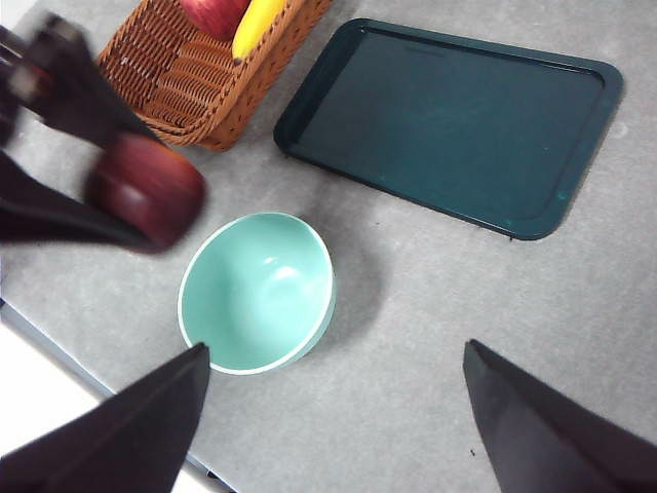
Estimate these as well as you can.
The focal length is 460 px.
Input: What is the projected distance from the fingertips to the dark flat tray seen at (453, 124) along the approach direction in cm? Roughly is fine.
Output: 30 cm
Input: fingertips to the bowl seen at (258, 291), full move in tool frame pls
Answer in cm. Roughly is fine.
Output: left by 6 cm, down by 10 cm, forward by 23 cm
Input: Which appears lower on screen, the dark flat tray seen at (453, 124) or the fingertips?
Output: the fingertips
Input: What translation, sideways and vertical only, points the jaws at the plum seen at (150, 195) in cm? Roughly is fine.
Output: left by 8 cm, up by 2 cm
